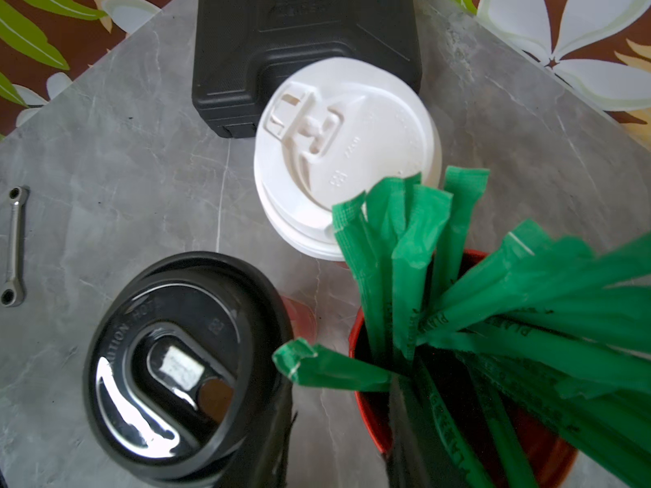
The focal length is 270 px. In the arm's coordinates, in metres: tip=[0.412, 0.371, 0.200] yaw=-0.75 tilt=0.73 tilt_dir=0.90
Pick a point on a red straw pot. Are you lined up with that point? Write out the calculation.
Red straw pot: pixel (366, 406)
Spot straight below the gripper: (334, 399)
Error right in the image ≈ 0.012 m
Error up in the image ≈ -0.010 m
Image right, in the arm's axes = (cos(yaw), sin(yaw)) = (cos(-0.75), sin(-0.75)) = (0.732, -0.682)
Image up, in the arm's axes = (-sin(yaw), cos(yaw)) = (0.682, 0.732)
Move = error right × image right + error up × image up = 0.012 × (0.732, -0.682) + (-0.010) × (0.682, 0.732) = (0.002, -0.016) m
Target = tip + move = (0.412, 0.371) + (0.002, -0.016) = (0.414, 0.355) m
Length of the move = √(0.002² + (-0.016)²) = 0.016 m
Lined up (within 0.02 m)? 0.016 < 0.02, so yes
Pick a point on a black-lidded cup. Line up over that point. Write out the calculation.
Black-lidded cup: pixel (180, 359)
Spot straight below the gripper: (334, 399)
Error right in the image ≈ -0.061 m
Error up in the image ≈ 0.011 m
Image right, in the arm's axes = (cos(yaw), sin(yaw)) = (cos(-0.75), sin(-0.75)) = (0.732, -0.682)
Image up, in the arm's axes = (-sin(yaw), cos(yaw)) = (0.682, 0.732)
Move = error right × image right + error up × image up = -0.061 × (0.732, -0.682) + 0.011 × (0.682, 0.732) = (-0.037, 0.050) m
Target = tip + move = (0.412, 0.371) + (-0.037, 0.050) = (0.375, 0.421) m
Length of the move = √((-0.037)² + 0.050²) = 0.062 m
Lined up before the move (within 0.02 m)? 0.062 ≥ 0.02, so no
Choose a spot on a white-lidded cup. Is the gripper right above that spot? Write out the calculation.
White-lidded cup: pixel (346, 161)
Spot straight below the gripper: (334, 399)
Error right in the image ≈ 0.004 m
Error up in the image ≈ 0.088 m
Image right, in the arm's axes = (cos(yaw), sin(yaw)) = (cos(-0.75), sin(-0.75)) = (0.732, -0.682)
Image up, in the arm's axes = (-sin(yaw), cos(yaw)) = (0.682, 0.732)
Move = error right × image right + error up × image up = 0.004 × (0.732, -0.682) + 0.088 × (0.682, 0.732) = (0.063, 0.062) m
Target = tip + move = (0.412, 0.371) + (0.063, 0.062) = (0.475, 0.433) m
Length of the move = √(0.063² + 0.062²) = 0.088 m
Lined up (within 0.02 m)? 0.088 ≥ 0.02, so no
